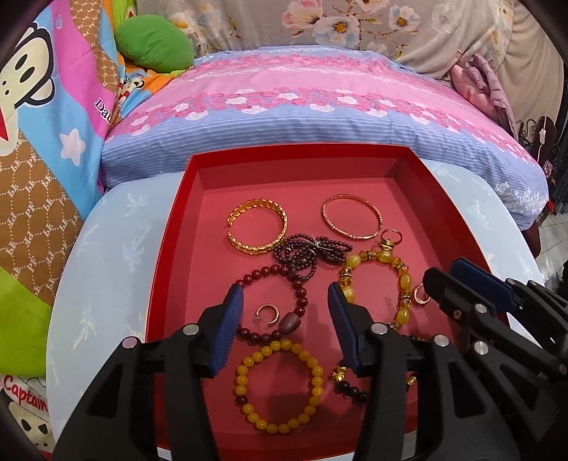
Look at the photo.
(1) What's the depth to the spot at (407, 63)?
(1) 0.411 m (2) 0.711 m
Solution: (2)
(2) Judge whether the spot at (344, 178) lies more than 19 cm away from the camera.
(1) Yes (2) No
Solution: (1)
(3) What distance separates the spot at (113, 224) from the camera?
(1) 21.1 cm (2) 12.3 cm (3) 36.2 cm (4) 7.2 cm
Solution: (1)
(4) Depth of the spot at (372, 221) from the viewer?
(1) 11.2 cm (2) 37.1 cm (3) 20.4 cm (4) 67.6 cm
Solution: (3)
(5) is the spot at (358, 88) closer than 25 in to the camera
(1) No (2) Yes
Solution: (2)
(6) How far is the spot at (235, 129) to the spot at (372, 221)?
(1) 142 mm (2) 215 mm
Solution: (2)
